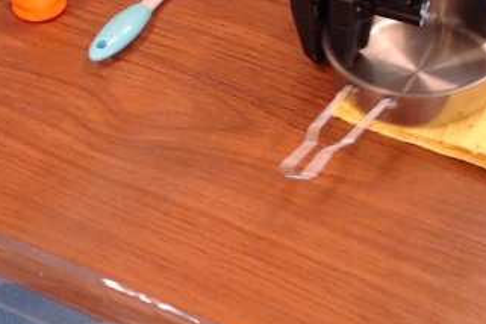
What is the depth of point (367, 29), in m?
0.498
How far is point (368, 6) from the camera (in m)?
0.469
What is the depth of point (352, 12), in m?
0.464
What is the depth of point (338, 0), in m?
0.464
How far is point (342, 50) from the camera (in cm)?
48.5
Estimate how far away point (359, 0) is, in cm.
45.9
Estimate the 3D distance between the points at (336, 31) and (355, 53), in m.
0.017
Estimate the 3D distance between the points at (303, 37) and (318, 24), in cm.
1.1
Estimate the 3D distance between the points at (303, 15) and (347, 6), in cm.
2.9
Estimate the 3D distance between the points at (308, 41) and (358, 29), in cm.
3.4
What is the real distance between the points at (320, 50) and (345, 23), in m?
0.040
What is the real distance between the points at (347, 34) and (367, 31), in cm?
2.7
